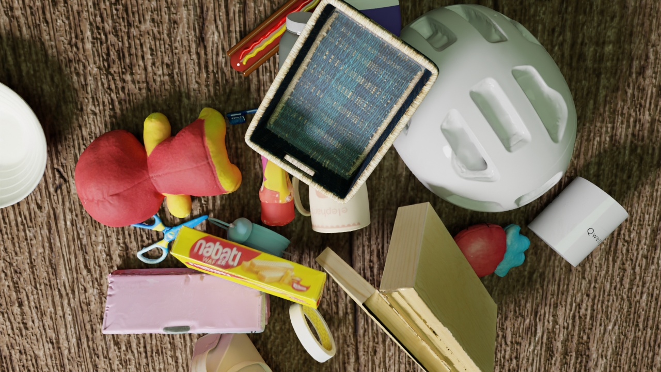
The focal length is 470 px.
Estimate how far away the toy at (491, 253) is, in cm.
69.0
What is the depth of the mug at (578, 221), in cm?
67.7
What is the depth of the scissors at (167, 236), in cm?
69.5
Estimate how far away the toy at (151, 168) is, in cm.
63.0
